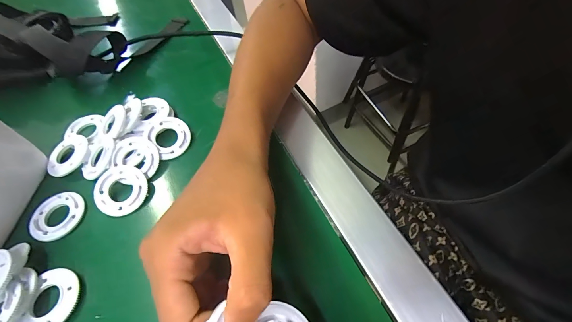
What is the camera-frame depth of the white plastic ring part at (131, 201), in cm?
24.8
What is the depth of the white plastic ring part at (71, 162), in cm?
27.1
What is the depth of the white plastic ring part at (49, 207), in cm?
24.1
